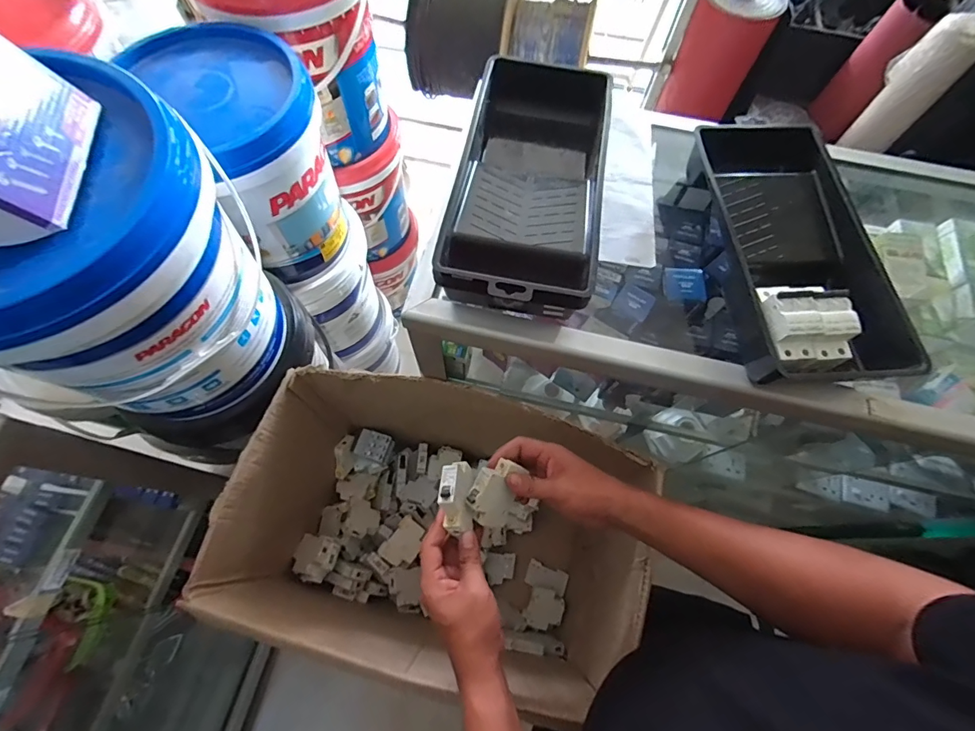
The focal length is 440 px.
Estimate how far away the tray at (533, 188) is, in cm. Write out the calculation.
Opposite edges: (545, 63), (508, 311)
Real span ≈ 28.3 cm
Apparent span = √((545 − 508)² + (311 − 63)²) = 251 px
Depth = focal length × real span / apparent span = 440 × 28.3 / 251 = 49.6 cm
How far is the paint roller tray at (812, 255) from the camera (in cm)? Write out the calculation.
Opposite edges: (772, 126), (843, 381)
Real span ≈ 29.9 cm
Apparent span = √((843 − 772)² + (381 − 126)²) = 265 px
Depth = focal length × real span / apparent span = 440 × 29.9 / 265 = 49.6 cm
